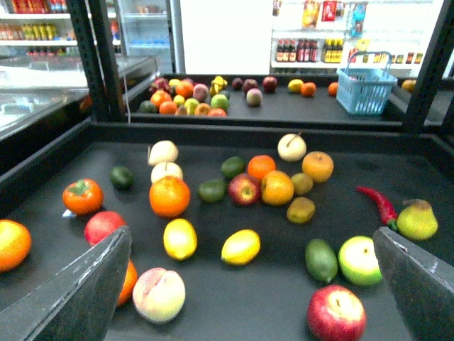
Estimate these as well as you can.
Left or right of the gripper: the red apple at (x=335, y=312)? right
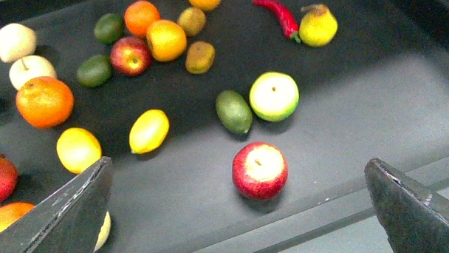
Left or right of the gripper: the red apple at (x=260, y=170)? right
